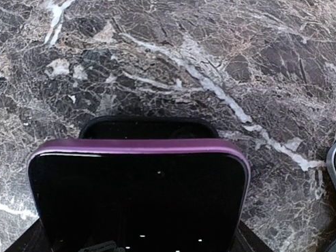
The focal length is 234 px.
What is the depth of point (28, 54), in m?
0.142
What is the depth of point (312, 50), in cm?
12.9
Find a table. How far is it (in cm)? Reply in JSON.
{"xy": [130, 27], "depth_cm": 13.9}
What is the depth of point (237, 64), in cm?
13.2
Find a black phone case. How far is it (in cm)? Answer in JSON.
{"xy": [146, 126], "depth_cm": 13.0}
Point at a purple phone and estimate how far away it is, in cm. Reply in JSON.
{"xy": [136, 204], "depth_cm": 7.0}
